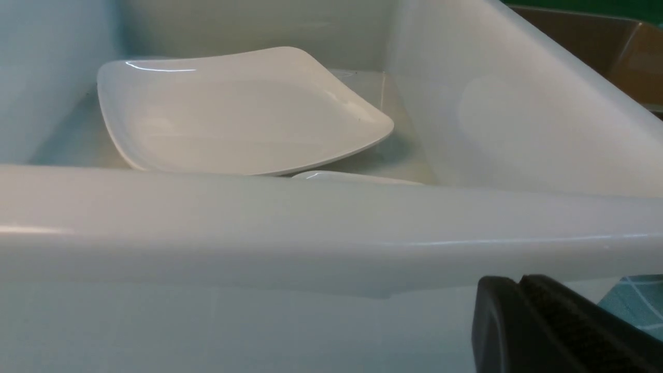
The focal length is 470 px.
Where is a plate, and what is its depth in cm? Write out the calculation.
Pixel: (249, 113)
Edge pixels: (106, 125), (368, 103)
Span in pixels = √((368 - 106)² + (125 - 103)²) = 263 px
Real span ≈ 25.1 cm
Distance = focal length × real span / span in pixels = 470 × 25.1 / 263 = 44.9 cm
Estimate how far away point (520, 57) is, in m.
0.291
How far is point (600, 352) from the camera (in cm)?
8.0
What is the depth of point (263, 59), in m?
0.565
